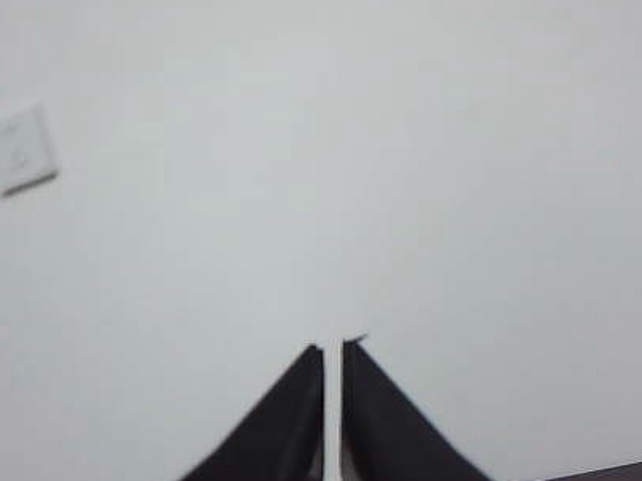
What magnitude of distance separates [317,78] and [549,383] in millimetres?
398

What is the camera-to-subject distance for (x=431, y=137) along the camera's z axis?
0.740m

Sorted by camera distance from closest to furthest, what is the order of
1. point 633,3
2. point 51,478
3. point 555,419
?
point 633,3 < point 555,419 < point 51,478

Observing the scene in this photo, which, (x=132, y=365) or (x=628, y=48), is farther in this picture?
(x=132, y=365)

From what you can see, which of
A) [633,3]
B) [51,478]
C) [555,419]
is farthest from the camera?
[51,478]

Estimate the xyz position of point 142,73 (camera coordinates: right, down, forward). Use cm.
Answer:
(-20.8, -19.5, 82.9)

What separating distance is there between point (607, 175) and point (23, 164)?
0.673m

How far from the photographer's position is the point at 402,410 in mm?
97

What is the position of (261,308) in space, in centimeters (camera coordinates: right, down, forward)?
(-6.7, 7.7, 81.1)

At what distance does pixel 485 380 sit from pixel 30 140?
1.976 feet

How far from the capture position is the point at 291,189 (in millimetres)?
790

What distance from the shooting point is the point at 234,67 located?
0.796m

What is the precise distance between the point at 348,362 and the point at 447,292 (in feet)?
2.137

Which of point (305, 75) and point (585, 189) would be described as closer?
point (585, 189)

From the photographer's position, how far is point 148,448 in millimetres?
863

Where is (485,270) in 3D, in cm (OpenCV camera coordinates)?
(16.9, 3.1, 73.6)

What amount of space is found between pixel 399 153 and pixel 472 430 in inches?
11.81

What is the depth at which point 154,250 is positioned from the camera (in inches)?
33.16

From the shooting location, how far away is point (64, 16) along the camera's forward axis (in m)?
0.851

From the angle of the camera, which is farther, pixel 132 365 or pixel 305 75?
pixel 132 365

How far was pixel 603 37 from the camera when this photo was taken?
0.681m

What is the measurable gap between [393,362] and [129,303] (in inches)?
12.56

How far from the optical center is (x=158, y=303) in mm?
846
